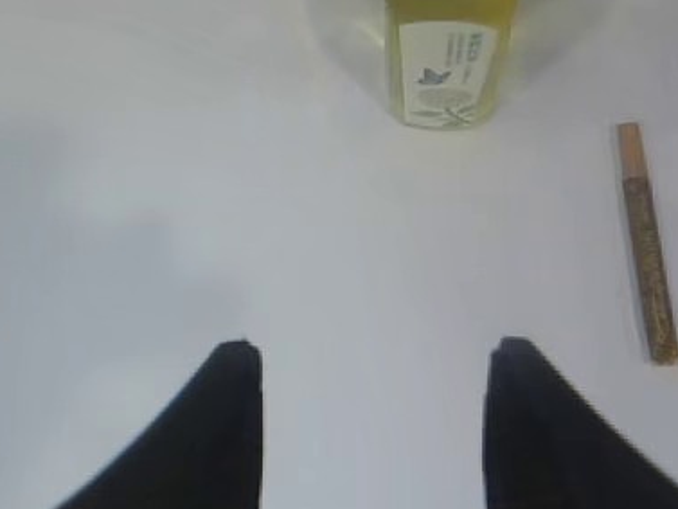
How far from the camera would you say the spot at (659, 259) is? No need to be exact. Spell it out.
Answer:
Forty-six centimetres
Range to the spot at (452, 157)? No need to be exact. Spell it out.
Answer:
Forty-nine centimetres
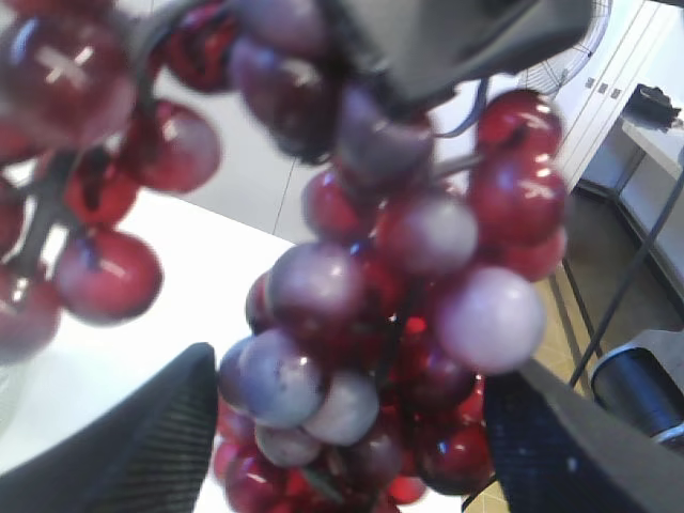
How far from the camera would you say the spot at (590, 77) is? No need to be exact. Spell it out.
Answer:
Two hundred twenty-two centimetres
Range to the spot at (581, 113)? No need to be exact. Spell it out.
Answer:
Two hundred thirty centimetres
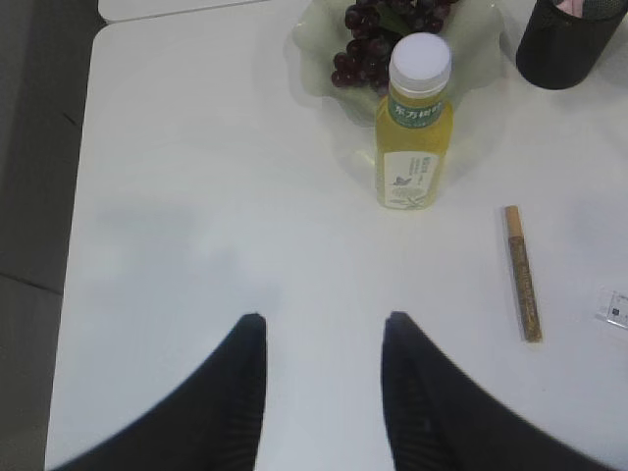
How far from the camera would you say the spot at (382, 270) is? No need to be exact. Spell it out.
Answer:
Forty-eight centimetres
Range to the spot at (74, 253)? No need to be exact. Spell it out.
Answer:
Fifty-three centimetres
